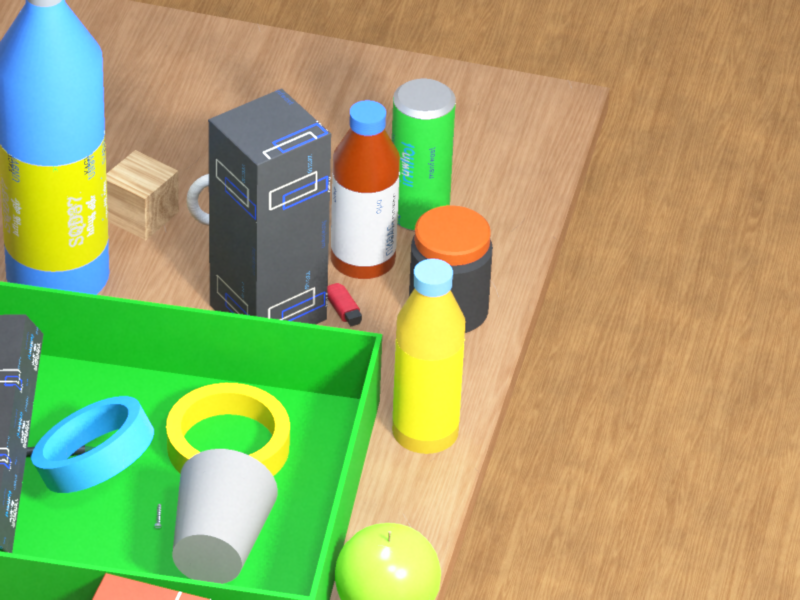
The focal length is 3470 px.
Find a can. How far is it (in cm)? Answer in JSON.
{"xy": [423, 147], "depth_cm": 294.9}
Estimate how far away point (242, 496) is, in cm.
267.4
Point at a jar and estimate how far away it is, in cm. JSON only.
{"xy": [462, 252], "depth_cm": 285.6}
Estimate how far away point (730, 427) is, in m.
3.737
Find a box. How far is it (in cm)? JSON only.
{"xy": [269, 211], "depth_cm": 280.2}
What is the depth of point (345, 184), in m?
2.906
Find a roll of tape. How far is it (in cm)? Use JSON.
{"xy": [229, 404], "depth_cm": 283.0}
